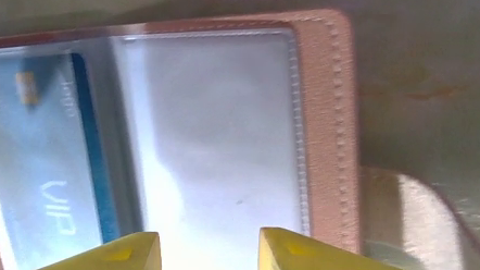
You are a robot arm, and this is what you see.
Prompt: Approach-axis distance from fingertips to the card holder at (202, 132), please. No need to be exact.
Response: 35mm

Prompt: pointing at the card holder at (202, 132): required horizontal and vertical move
No need to be exact.
Response: Left by 2mm, up by 9mm

